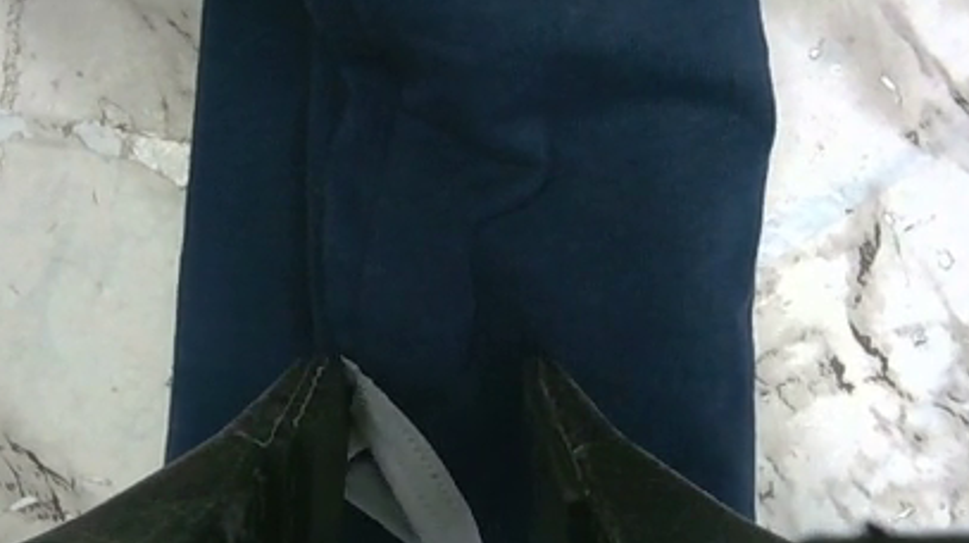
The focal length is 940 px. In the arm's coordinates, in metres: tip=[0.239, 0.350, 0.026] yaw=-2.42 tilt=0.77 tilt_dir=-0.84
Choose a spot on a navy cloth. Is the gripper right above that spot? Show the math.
Navy cloth: pixel (479, 146)
Spot straight below the gripper: (432, 381)
Offset right in the image ~ 0.008 m
Offset up in the image ~ 0.037 m
Image right, in the arm's axes = (cos(yaw), sin(yaw)) = (cos(-2.42), sin(-2.42)) = (-0.751, -0.661)
Image up, in the arm's axes = (-sin(yaw), cos(yaw)) = (0.661, -0.751)
Move = offset right * image right + offset up * image up = 0.008 * (-0.751, -0.661) + 0.037 * (0.661, -0.751) = (0.018, -0.033) m
Goal = tip + move = (0.239, 0.350) + (0.018, -0.033) = (0.257, 0.317) m
Length of the move = sqrt(0.018**2 + (-0.033)**2) = 0.038 m
Lined up (within 0.02 m)? 0.038 >= 0.02, so no
